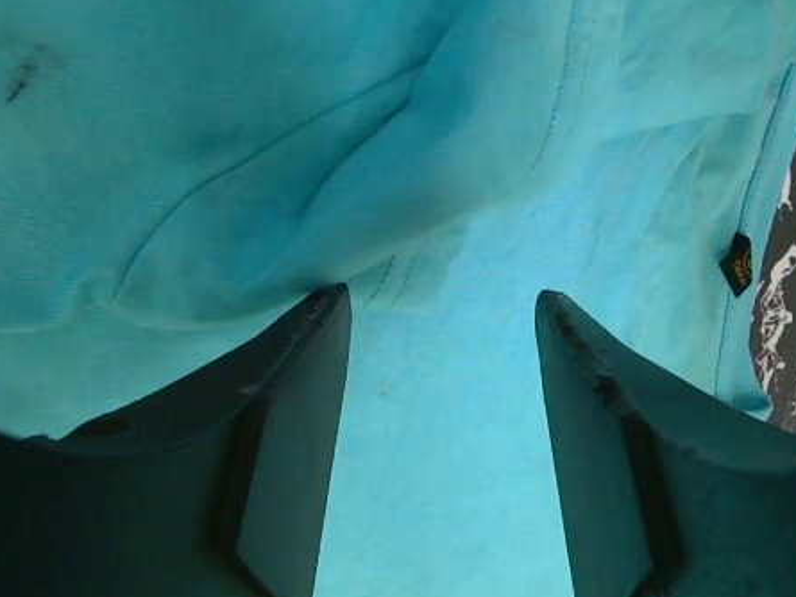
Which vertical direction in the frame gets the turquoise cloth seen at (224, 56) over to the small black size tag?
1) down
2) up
1) down
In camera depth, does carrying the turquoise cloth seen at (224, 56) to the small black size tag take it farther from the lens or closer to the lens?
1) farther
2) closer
1) farther
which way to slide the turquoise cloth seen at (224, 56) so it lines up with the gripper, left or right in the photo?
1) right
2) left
1) right
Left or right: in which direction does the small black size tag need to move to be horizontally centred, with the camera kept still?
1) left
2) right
1) left
